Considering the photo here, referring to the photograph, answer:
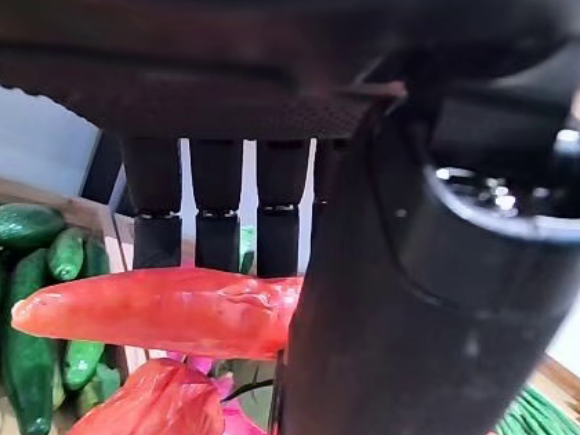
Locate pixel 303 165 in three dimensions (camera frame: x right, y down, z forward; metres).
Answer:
(0.004, -0.018, 0.147)

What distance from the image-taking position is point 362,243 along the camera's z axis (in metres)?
0.061

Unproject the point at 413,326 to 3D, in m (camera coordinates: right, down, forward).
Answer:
(0.018, 0.016, 0.062)

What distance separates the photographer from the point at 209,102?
0.068 meters

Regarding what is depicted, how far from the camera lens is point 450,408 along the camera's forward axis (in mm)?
64

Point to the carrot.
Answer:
(162, 312)

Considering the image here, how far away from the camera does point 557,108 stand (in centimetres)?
5.6

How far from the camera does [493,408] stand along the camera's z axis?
0.066 m

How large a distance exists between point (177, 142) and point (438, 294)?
0.297 ft

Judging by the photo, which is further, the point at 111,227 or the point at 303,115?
the point at 111,227

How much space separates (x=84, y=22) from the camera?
0.163 feet

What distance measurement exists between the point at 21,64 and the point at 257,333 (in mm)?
84

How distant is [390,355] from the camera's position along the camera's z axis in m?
0.064

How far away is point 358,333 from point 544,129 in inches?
1.48

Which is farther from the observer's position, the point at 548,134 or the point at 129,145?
the point at 129,145

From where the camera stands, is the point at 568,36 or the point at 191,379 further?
the point at 191,379

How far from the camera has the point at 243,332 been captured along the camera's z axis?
11.6 centimetres

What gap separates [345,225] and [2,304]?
1.137ft
